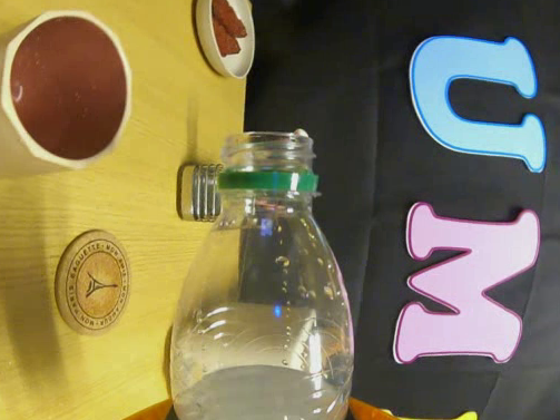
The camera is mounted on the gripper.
Report the depth value at pixel <304, 127>. Give it in centimetres.
71.1

Report the depth value at the bottle located at <262, 360>. Give it in centimetres.
9.3

Report the depth value at the small white dish located at <224, 27>. Give it in centimetres.
55.6

Report the depth value at the round cork-like coaster located at <92, 281>. Give it in centimetres.
25.8

Report the depth value at pixel <445, 309>. Give it in centimetres.
64.7

Report the depth value at the ribbed cap located at <203, 192>. Give it in centimetres.
41.5

Could you figure out which of pixel <128, 247> and pixel <455, 7> is farther away?
pixel <455, 7>

